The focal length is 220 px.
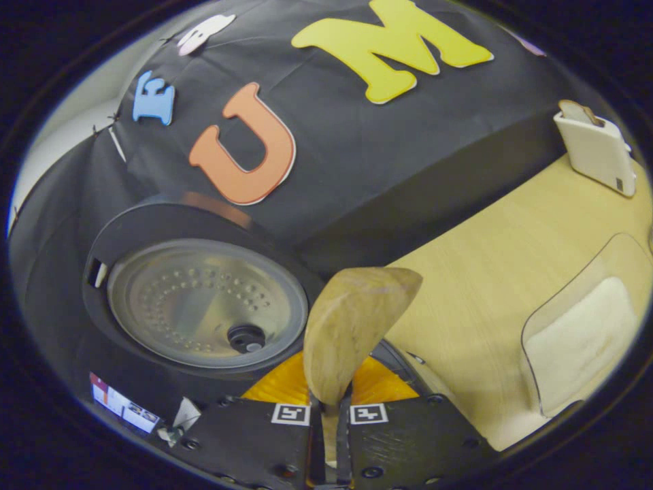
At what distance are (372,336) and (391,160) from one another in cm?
45.5

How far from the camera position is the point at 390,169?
0.45 metres

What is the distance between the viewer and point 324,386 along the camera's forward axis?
0.263ft

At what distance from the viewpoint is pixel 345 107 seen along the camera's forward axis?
39.0cm

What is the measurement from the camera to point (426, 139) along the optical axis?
0.39m

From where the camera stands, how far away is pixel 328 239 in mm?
621

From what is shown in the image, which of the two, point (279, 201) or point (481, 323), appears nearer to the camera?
point (481, 323)

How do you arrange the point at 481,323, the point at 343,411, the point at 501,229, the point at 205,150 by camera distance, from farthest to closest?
the point at 205,150
the point at 501,229
the point at 481,323
the point at 343,411

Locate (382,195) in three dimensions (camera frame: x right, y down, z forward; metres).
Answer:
(0.129, -0.132, 0.498)

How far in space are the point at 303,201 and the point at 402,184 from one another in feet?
0.81

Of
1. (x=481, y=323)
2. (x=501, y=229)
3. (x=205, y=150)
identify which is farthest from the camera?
(x=205, y=150)

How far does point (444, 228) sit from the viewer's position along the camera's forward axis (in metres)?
0.53

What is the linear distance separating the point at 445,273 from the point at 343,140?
38.5 centimetres

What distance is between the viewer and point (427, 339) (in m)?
0.33

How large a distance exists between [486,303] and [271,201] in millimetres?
554

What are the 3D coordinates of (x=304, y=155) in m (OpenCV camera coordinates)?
(-0.050, -0.236, 0.481)

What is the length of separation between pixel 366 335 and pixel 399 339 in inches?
13.98

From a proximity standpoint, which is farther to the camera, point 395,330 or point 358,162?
point 358,162

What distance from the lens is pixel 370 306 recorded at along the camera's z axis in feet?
0.26

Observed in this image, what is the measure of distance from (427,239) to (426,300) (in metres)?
0.22

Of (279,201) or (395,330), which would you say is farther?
(279,201)

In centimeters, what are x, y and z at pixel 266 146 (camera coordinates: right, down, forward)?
(-14.4, -27.5, 48.6)

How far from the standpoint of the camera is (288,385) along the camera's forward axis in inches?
3.41
